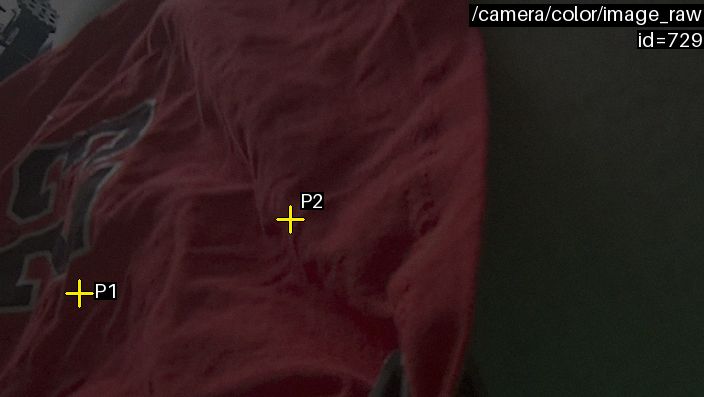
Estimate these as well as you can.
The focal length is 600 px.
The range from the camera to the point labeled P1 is 19.6 cm.
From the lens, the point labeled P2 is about 14.7 cm away.
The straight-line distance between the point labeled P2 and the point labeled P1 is 8.9 cm.
